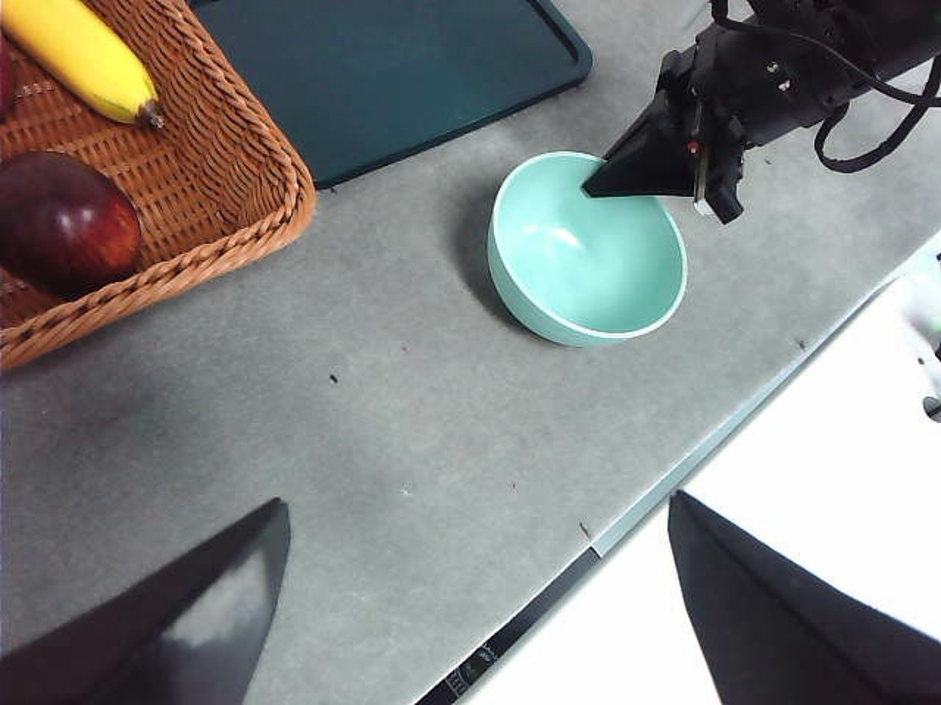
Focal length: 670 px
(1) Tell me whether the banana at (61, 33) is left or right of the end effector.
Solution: Left
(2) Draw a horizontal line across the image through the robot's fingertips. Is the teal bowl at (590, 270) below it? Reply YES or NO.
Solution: NO
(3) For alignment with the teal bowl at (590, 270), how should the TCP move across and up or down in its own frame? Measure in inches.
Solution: 2.7 inches to the right, 1.2 inches down
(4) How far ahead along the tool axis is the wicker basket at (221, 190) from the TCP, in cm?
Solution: 25.8 centimetres
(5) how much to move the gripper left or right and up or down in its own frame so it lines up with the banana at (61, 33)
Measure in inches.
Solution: 8.3 inches to the left, 4.1 inches up
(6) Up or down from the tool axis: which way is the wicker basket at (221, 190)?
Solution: Up
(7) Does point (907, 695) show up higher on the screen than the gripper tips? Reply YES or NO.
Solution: NO
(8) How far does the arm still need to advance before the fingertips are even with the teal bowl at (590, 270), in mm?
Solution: 316 millimetres
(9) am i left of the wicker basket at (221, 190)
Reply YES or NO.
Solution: NO
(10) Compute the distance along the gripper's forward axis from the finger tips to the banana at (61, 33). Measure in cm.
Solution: 26.2 centimetres
